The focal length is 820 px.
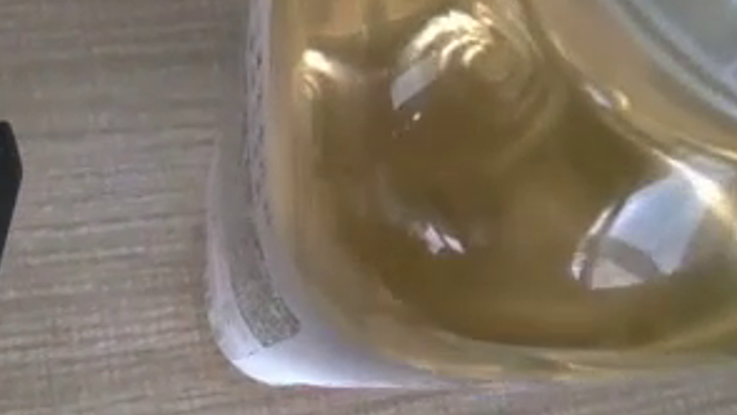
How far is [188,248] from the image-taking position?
0.195 meters

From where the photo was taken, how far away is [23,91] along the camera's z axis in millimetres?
191

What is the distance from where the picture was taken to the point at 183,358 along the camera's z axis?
18.8cm

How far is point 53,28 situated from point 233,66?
0.154 ft

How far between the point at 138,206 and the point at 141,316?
2.7 cm

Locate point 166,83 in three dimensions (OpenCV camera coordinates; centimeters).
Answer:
(-5.2, -3.2, 20.2)

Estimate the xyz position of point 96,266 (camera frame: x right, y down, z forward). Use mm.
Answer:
(-65, 14, 187)

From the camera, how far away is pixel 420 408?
0.201 metres

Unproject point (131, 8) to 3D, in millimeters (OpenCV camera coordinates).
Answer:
(-62, -52, 204)

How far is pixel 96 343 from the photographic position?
182 millimetres

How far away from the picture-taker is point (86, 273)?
0.609ft

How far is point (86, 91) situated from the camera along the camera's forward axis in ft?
0.642

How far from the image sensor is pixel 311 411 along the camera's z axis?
0.637 ft

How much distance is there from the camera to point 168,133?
0.200m
